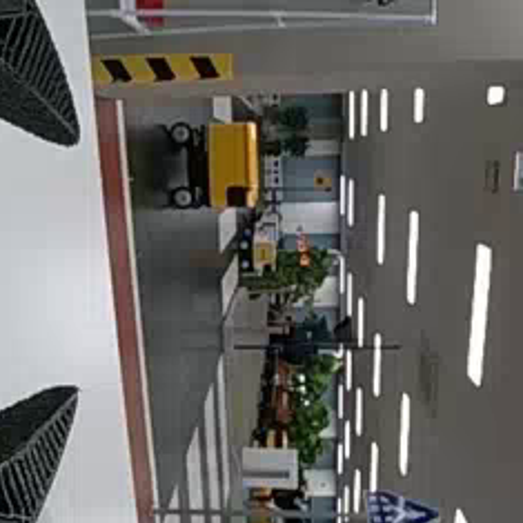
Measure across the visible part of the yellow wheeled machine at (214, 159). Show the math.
True size ≈ 71.0 cm
Endpoints: (214, 125), (214, 208)
Apparent size = 208 - 125 = 83 px
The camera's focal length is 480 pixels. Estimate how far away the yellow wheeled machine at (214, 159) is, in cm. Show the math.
Distance from the camera = focal length * true size / apparent size = 480 * 71.0 / 83 = 410.6 cm
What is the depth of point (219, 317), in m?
5.963
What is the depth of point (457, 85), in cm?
264.4
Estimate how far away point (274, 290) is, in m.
7.334
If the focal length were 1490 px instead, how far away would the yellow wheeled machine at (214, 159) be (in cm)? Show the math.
Distance from the camera = focal length * true size / apparent size = 1490 * 71.0 / 83 = 1274.6 cm
